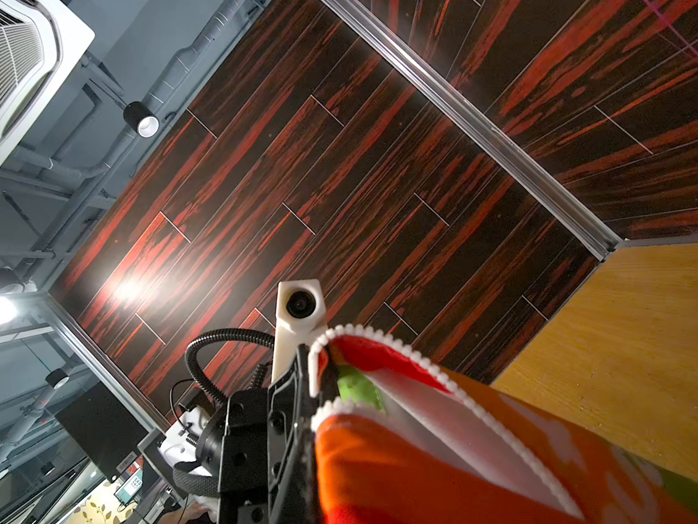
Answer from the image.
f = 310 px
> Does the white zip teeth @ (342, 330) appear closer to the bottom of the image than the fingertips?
no
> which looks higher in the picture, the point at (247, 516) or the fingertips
the fingertips
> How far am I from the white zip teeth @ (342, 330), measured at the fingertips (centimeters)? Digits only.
3.4
